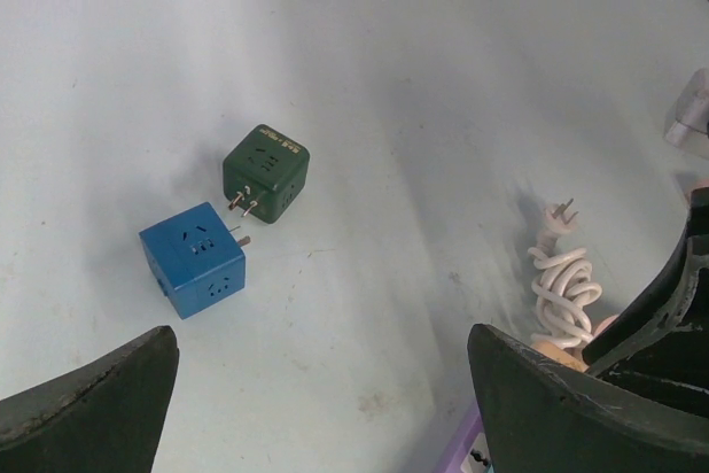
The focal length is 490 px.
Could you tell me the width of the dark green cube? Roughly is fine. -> 7 centimeters
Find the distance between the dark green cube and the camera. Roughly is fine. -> 41 centimeters
